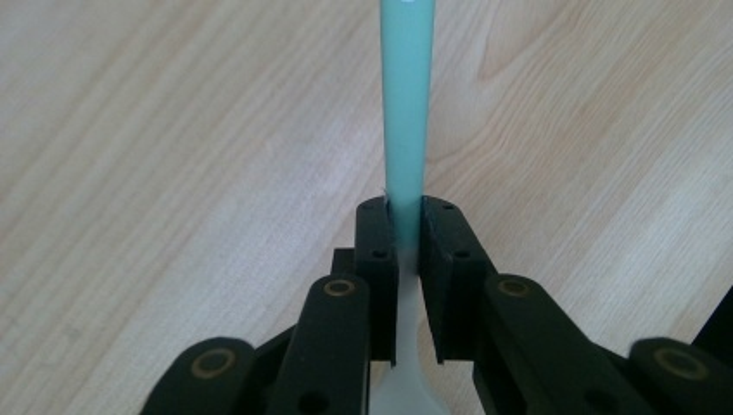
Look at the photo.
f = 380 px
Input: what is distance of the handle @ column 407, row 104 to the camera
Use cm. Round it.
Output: Roughly 8 centimetres.
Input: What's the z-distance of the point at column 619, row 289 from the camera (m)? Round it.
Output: Roughly 0.15 metres.
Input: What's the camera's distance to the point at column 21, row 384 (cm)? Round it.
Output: Roughly 15 centimetres.
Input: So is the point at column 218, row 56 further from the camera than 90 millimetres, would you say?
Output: Yes.
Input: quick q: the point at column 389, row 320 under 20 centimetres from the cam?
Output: Yes.
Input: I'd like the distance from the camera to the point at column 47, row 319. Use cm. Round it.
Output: Roughly 15 centimetres.
